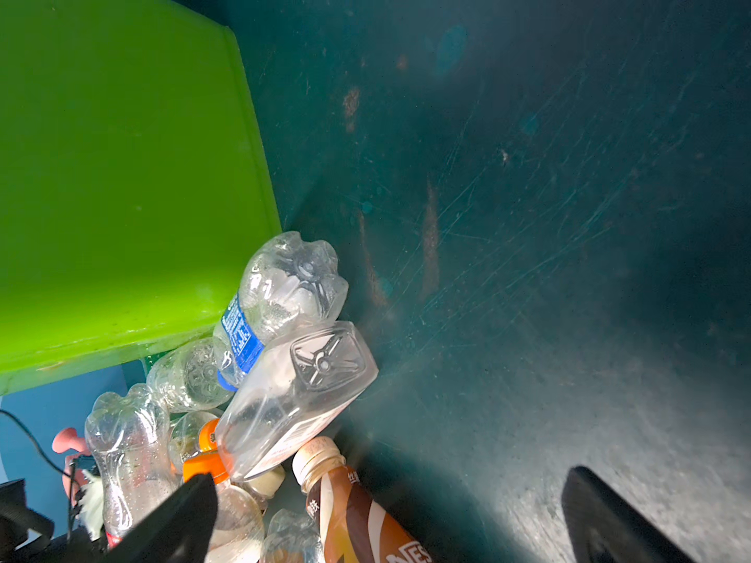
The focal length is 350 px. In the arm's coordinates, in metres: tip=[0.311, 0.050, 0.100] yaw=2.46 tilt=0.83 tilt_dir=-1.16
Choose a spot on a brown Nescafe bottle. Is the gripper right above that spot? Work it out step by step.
Brown Nescafe bottle: pixel (362, 542)
Going straight down, the gripper lands at: (514, 386)
Error right in the image ≈ -0.064 m
Error up in the image ≈ -0.089 m
Image right, in the arm's axes = (cos(yaw), sin(yaw)) = (cos(2.46), sin(2.46)) = (-0.777, 0.630)
Image up, in the arm's axes = (-sin(yaw), cos(yaw)) = (-0.630, -0.777)
Move = error right × image right + error up × image up = -0.064 × (-0.777, 0.630) + (-0.089) × (-0.630, -0.777) = (0.106, 0.029) m
New position = tip + move = (0.311, 0.050) + (0.106, 0.029) = (0.417, 0.079) m
Distance to move = √(0.106² + 0.029²) = 0.110 m
Lined up (within 0.02 m)? 0.110 ≥ 0.02, so no
